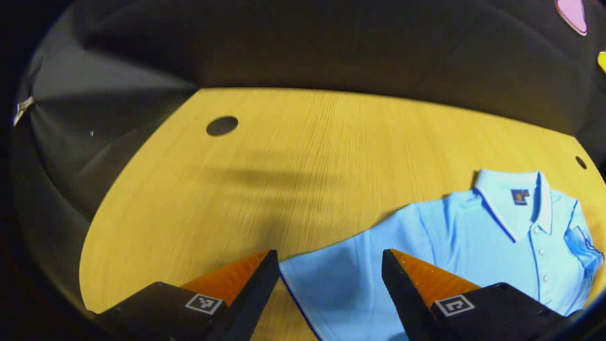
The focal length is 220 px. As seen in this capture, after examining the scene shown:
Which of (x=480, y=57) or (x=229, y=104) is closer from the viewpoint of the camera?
(x=480, y=57)

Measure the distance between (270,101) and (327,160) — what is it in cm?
17.8

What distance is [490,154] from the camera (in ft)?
0.793

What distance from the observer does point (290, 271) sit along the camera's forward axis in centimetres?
16.9

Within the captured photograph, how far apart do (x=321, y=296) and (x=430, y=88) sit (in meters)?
0.353

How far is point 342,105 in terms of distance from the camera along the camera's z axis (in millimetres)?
331

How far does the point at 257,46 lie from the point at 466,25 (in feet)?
0.983

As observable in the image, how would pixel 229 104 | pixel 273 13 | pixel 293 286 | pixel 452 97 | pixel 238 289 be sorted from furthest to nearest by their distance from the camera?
pixel 229 104 → pixel 452 97 → pixel 273 13 → pixel 293 286 → pixel 238 289

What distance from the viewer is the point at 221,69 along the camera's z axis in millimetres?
333

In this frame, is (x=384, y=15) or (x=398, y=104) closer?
(x=384, y=15)

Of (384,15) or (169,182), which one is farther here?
(169,182)

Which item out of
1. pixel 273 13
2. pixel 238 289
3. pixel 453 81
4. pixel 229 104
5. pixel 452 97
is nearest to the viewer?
pixel 238 289

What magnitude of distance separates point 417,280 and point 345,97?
1.090 feet

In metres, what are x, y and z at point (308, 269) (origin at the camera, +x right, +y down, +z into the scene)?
(0.002, 0.098, 0.169)

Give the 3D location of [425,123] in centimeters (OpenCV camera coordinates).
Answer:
(19.4, -8.3, 29.4)

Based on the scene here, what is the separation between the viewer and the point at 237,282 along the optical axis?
100 mm

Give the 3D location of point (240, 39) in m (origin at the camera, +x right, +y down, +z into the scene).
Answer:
(-0.104, -0.221, 0.261)

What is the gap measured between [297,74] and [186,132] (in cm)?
21.6

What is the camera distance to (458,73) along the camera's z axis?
222 millimetres

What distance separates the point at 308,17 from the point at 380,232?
0.973 feet

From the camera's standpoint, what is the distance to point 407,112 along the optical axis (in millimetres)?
312

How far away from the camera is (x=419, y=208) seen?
19.4 cm

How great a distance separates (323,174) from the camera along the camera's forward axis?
0.243 m
